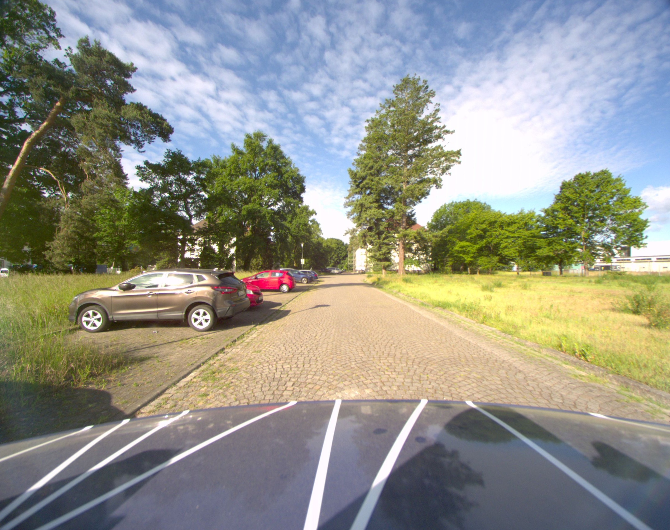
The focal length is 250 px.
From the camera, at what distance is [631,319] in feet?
24.8

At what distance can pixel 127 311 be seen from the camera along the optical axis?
6256 millimetres

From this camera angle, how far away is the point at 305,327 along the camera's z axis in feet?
23.2

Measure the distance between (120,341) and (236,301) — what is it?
2.74 metres

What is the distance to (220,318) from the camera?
6.39 meters

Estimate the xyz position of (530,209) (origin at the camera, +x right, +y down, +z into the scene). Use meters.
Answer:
(28.95, -8.08, 37.46)

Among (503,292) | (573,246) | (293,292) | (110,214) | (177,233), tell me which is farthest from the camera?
(110,214)

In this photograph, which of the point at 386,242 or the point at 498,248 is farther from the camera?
the point at 498,248

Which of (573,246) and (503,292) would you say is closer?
(503,292)

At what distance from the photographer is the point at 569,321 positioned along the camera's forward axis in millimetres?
7332

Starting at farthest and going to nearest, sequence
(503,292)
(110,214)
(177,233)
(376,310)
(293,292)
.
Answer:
(110,214), (177,233), (293,292), (503,292), (376,310)

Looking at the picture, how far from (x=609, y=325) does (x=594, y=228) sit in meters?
26.7

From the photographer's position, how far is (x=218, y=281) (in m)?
6.73

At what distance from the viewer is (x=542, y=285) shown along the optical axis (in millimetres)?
19751

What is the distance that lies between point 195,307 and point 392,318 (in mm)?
5657

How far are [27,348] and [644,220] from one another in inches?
1493

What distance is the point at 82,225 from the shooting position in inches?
832

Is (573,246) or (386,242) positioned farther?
(386,242)

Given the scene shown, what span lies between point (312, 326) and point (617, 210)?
3303 cm

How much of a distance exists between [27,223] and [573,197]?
178ft

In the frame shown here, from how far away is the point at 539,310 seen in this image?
9112 mm

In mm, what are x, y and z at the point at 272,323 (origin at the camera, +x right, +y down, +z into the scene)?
(-2024, 1888, 8127)

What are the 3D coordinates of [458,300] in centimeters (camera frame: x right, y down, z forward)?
(554, 163, 1132)
